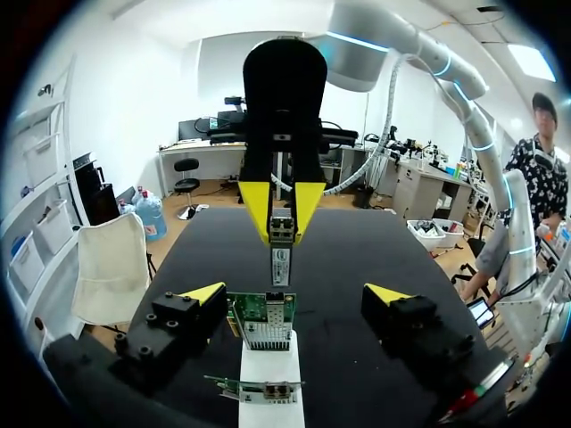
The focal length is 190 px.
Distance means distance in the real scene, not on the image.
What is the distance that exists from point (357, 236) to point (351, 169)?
8.141 ft

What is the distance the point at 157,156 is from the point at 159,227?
4.144 ft

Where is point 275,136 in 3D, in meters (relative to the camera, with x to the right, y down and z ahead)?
(-0.017, -0.075, 0.161)

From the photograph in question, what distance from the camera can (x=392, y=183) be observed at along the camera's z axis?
2.306 meters

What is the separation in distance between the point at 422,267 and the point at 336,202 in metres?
2.141

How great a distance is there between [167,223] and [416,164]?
9.384 ft

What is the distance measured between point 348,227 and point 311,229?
0.109 meters

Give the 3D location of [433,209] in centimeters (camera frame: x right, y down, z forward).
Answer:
(154.2, -8.9, 166.2)

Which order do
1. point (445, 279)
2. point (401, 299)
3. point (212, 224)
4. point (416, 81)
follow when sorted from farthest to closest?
point (416, 81), point (212, 224), point (445, 279), point (401, 299)

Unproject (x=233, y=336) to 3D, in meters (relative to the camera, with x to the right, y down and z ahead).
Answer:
(-0.093, 0.183, 0.237)

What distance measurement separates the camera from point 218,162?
275.8 cm

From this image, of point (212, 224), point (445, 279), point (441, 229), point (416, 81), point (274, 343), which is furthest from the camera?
point (416, 81)

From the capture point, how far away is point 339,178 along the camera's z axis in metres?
2.647

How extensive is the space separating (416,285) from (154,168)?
2.933 metres

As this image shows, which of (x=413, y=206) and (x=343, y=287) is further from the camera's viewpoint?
(x=413, y=206)

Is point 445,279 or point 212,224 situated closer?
point 445,279

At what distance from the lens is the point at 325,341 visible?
241mm

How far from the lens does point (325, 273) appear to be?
0.372 meters

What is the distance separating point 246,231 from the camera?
48.2 centimetres

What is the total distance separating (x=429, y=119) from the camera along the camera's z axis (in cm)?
222.4

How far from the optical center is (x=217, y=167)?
9.163 feet

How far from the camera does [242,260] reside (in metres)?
0.389

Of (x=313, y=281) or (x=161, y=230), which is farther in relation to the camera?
(x=161, y=230)
